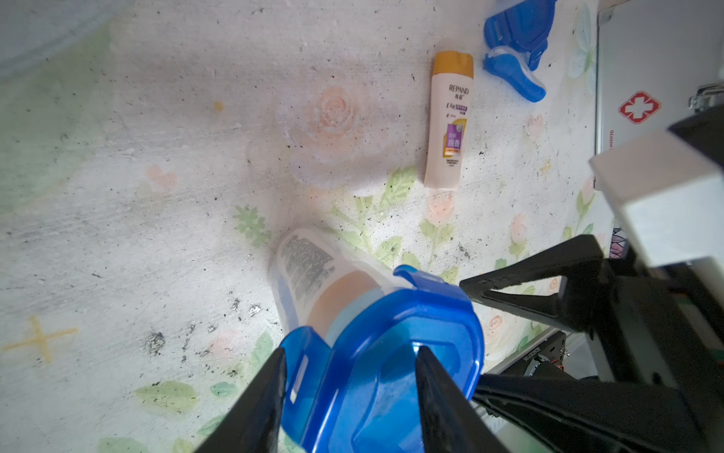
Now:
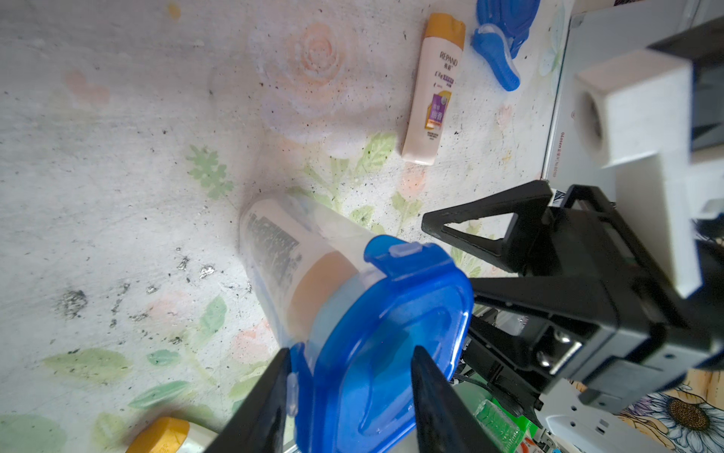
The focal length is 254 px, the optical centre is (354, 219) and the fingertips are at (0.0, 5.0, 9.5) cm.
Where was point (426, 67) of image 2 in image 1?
[437, 101]
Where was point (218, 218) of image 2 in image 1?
[261, 263]
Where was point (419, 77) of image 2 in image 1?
[432, 110]
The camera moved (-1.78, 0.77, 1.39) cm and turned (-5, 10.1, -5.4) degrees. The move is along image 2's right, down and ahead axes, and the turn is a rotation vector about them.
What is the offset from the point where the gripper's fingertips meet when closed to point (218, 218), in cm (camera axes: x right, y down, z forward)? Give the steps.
Same point in image 1: (261, 263)
Lens distortion: small
Corrected for the turn = (261, 263) rotated by (5, -10.1, 5.4) degrees = (204, 231)
Shift in x = 204 − 218 = -14 px
Pixels from centre = 204 − 354 = -150 px
Depth = (focal length × move right − pixels from centre × move ahead) ÷ shift = (254 × (-1.78) − (-150) × 1.39) ÷ (-14) = (-452.12 − (-208.5)) ÷ (-14) = -243.62 ÷ (-14) = 17.4 cm
Right of the camera = (x − centre x) × depth ÷ focal length = (218 − 354) × 17.4 ÷ 254 = -9.3 cm
Down from the camera = (y − centre y) × depth ÷ focal length = (218 − 219) × 17.4 ÷ 254 = -0.1 cm
Offset = (right, down, depth) − fingertips = (-9.3, -0.1, 17.4) − (0.0, 5.0, 9.5) = (-9.3, -5.1, 7.9) cm
Between the fingers? no
